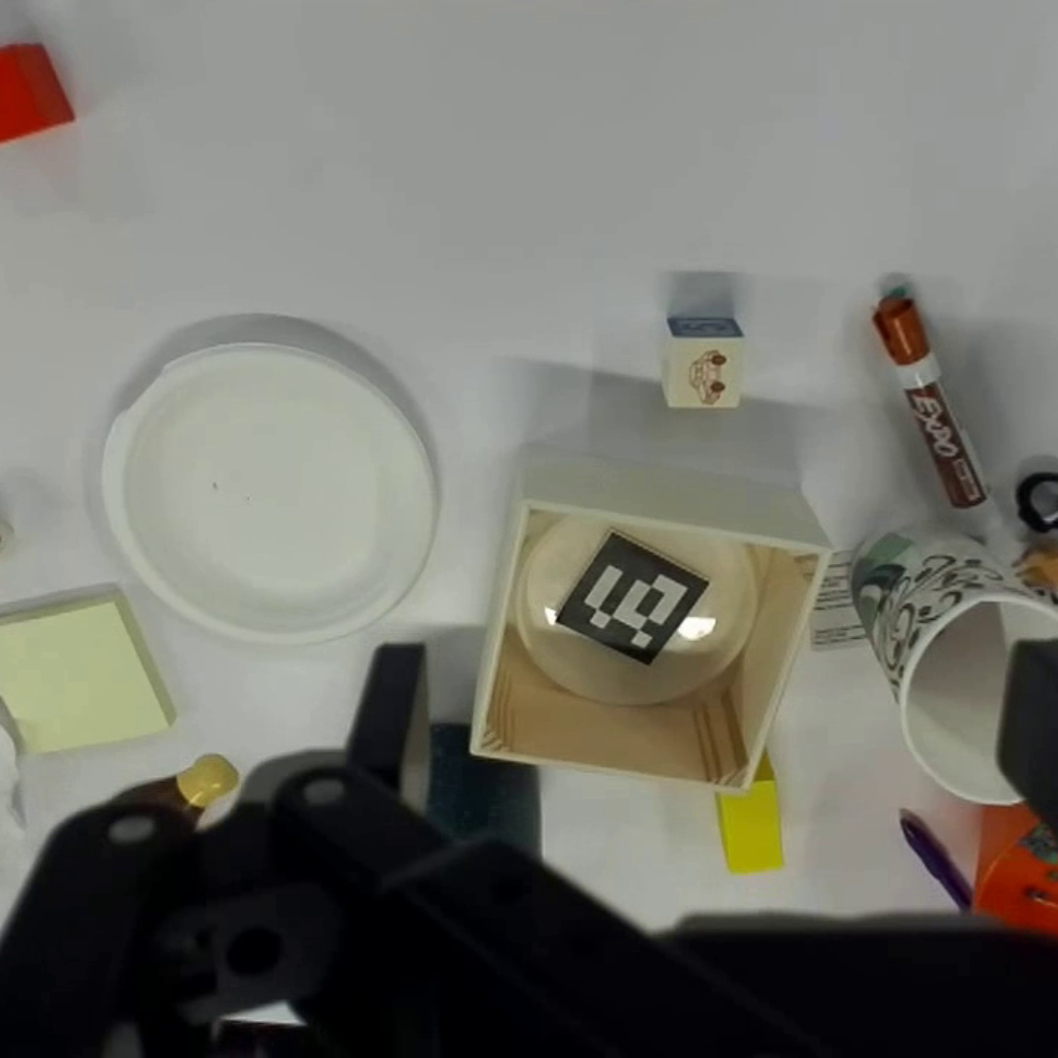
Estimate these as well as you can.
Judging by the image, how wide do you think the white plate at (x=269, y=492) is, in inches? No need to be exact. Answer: 6
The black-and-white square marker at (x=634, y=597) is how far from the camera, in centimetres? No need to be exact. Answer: 52
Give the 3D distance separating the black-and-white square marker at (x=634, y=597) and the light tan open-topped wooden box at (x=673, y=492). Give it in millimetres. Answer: 73
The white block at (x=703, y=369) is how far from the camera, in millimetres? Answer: 446
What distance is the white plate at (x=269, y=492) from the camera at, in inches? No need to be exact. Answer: 20
